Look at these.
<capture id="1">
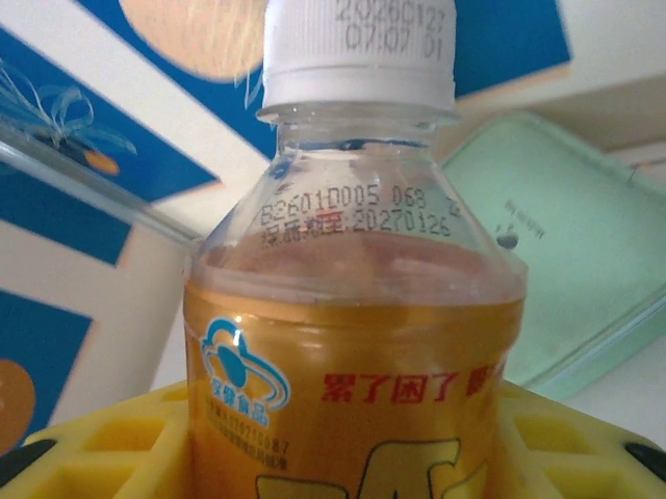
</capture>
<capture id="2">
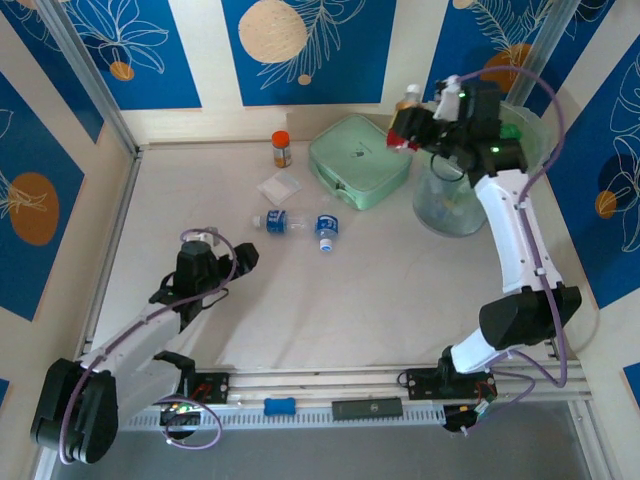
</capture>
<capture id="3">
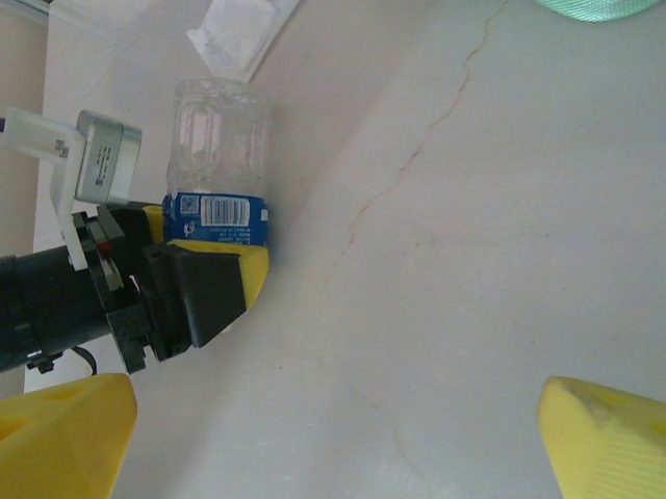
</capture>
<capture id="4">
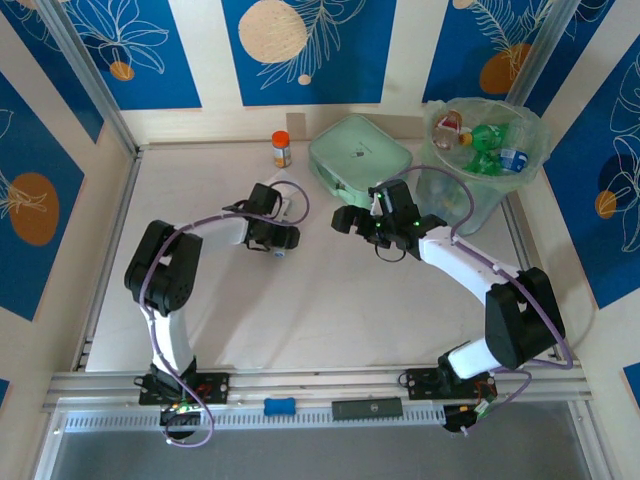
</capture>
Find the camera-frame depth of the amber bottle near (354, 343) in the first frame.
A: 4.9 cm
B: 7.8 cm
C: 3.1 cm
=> A: 4.9 cm
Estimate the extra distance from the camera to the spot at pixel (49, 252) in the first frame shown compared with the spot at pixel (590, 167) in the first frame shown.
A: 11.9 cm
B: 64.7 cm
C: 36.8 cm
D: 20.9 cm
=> C: 36.8 cm
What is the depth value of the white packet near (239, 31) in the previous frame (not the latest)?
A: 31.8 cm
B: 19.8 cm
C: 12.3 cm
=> A: 31.8 cm
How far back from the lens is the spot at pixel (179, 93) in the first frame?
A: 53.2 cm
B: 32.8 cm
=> A: 53.2 cm
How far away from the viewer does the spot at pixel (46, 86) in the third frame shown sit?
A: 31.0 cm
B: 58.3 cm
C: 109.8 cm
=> B: 58.3 cm
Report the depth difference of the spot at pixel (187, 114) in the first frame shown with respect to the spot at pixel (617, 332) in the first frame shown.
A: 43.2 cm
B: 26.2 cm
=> B: 26.2 cm
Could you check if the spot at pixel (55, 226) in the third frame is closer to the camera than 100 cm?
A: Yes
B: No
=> A: Yes
